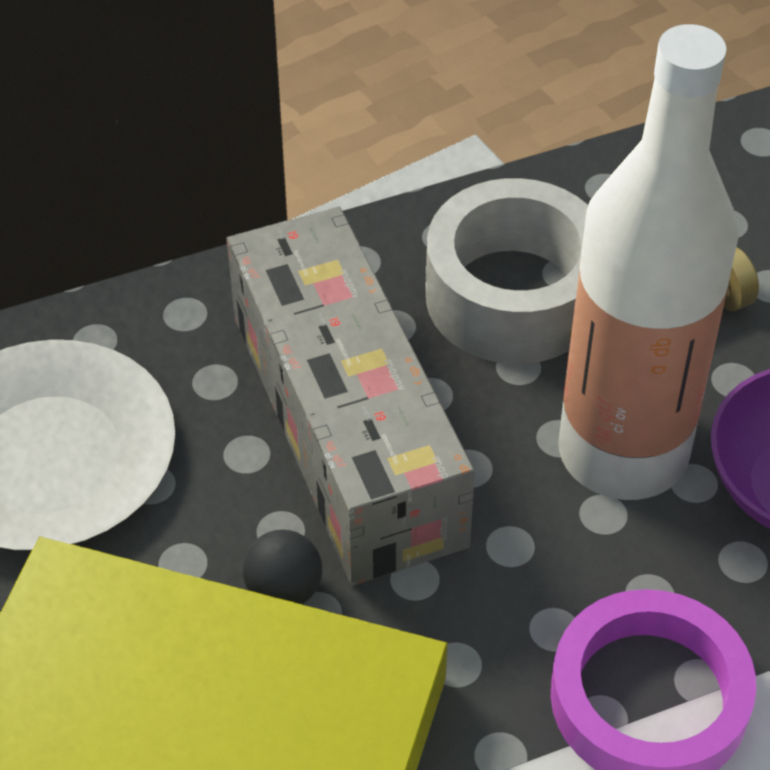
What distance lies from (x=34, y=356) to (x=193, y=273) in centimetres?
11.9

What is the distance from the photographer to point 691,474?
104.0cm

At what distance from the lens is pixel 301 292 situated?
1027mm

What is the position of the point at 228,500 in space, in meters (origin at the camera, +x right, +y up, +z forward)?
(-0.089, -0.065, 1.029)

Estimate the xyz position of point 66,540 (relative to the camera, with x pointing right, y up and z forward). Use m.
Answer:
(-0.174, -0.085, 0.992)

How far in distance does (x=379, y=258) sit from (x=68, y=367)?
0.208 meters

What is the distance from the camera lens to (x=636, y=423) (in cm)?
97.3

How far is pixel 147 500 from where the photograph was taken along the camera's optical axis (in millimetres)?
1029

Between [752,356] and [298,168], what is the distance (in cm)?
138.7

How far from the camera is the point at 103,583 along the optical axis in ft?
3.119

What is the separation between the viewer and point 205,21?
141.9 cm

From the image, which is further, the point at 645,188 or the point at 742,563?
the point at 742,563

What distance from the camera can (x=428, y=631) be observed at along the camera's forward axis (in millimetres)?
976

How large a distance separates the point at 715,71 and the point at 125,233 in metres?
0.809

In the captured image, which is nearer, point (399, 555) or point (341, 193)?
point (399, 555)

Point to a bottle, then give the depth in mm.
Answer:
(651, 287), 888 mm

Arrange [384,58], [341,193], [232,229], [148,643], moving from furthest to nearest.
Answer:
1. [384,58]
2. [341,193]
3. [232,229]
4. [148,643]

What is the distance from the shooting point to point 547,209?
3.641 feet
